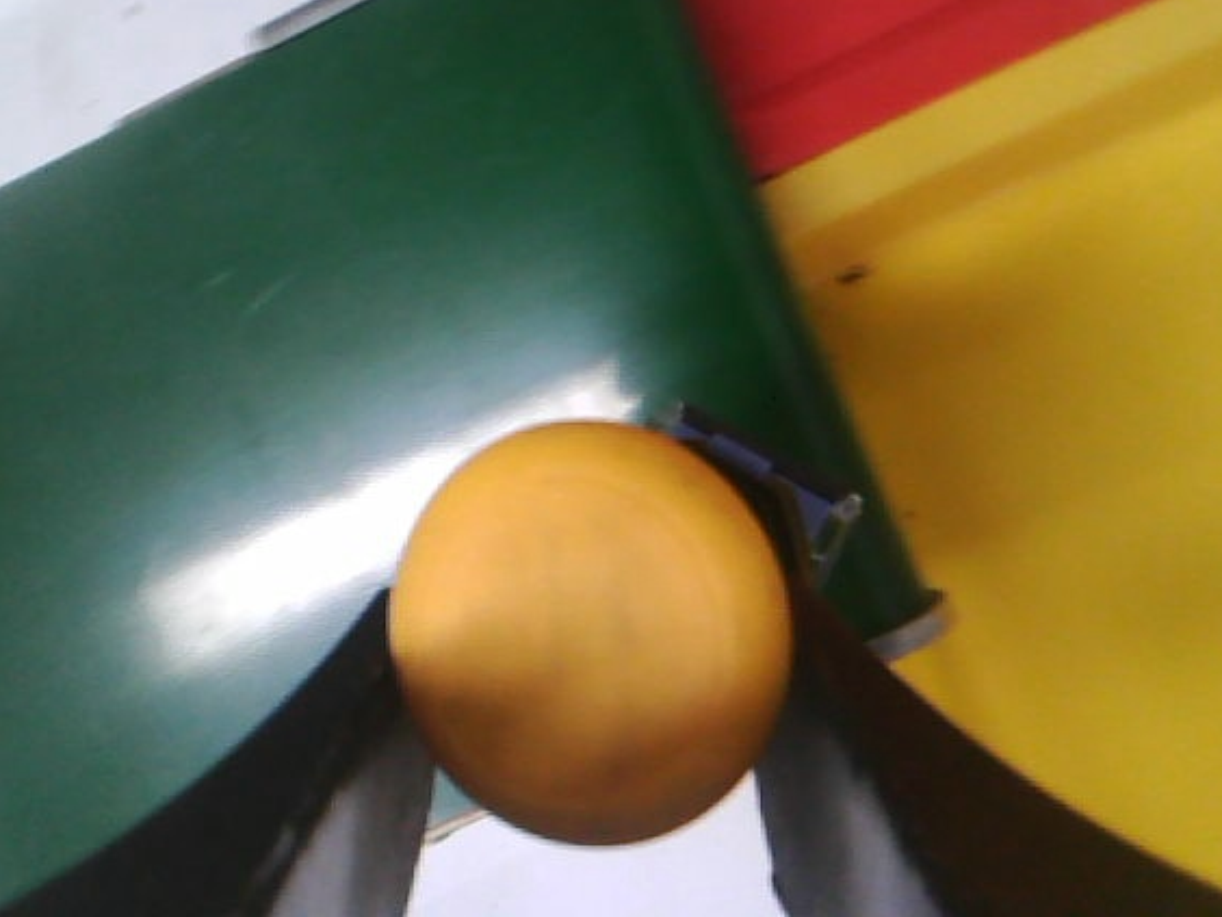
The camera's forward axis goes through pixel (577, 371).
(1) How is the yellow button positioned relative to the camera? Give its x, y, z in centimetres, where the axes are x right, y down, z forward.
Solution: (0.1, 2.3, 9.6)
